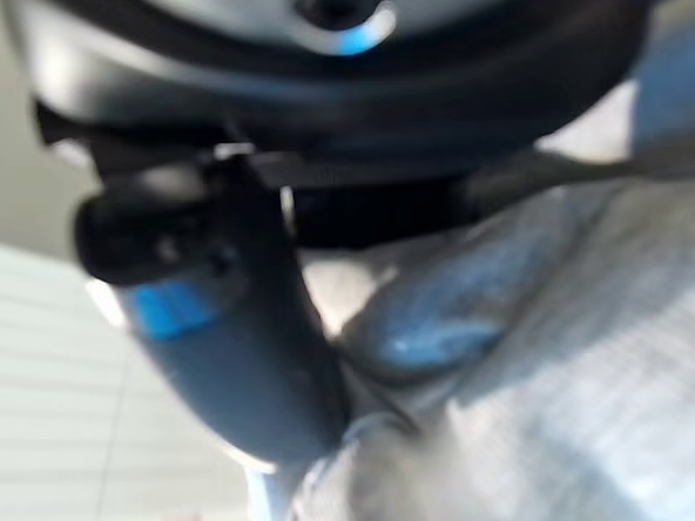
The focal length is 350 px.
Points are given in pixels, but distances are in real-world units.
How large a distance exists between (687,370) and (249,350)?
8.2 cm

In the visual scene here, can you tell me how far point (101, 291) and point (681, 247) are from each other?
0.105m

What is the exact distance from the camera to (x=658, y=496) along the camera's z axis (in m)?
0.063

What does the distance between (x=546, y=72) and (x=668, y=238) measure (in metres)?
0.047

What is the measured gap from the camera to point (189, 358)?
62 mm

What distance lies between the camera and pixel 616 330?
7.2 cm

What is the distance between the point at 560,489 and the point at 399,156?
7.4 centimetres

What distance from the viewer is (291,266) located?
0.067m

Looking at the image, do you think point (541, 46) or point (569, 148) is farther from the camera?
point (569, 148)

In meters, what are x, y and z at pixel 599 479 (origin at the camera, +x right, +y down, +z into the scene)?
(0.050, 0.043, 0.068)

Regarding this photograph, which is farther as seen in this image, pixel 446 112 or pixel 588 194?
pixel 588 194

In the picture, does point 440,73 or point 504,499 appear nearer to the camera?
point 440,73

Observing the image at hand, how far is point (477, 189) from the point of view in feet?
0.325

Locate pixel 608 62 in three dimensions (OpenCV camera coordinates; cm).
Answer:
(4.0, -3.0, 5.4)

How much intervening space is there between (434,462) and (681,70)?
0.102 meters

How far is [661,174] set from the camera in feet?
0.266

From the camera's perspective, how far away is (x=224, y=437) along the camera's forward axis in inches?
2.97

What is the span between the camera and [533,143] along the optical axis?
0.062 m

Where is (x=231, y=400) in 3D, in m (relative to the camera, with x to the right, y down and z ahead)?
(-0.023, 0.028, 0.069)

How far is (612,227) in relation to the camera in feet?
0.259

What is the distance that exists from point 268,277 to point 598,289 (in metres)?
0.069
